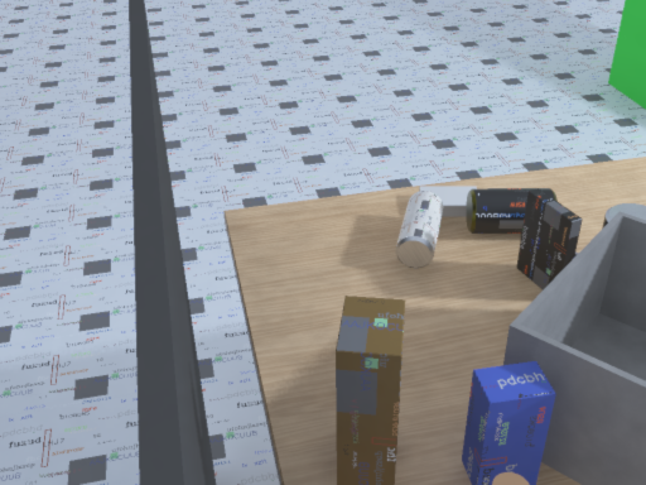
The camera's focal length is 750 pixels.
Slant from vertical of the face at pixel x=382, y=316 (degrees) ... 90
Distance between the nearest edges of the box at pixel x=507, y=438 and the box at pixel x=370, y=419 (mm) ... 66
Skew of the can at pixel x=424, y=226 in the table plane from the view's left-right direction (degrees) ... 77
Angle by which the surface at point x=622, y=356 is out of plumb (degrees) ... 90
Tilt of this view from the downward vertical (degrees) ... 56
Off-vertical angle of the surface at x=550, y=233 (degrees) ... 0
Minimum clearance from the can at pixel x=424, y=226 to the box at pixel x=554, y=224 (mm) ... 113
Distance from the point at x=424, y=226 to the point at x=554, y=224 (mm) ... 179
